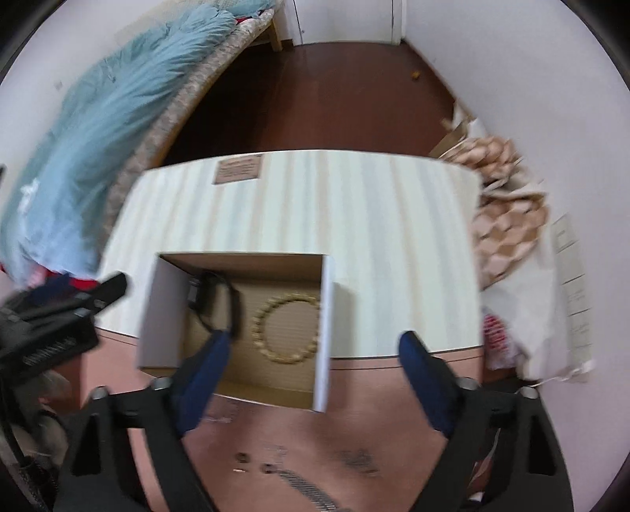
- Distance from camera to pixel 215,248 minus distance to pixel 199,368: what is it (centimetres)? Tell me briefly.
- About 20.4 cm.
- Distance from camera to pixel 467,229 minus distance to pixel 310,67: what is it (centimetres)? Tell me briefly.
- About -96.7 cm.
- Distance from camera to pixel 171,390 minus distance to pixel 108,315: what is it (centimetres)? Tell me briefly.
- About -20.7 cm.
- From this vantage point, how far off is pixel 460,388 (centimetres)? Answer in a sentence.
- I'd say 6.7 cm.
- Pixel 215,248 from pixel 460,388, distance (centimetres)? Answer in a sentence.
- The distance is about 28.6 cm.
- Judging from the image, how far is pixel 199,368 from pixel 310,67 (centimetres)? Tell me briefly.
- 178.8 cm or so.
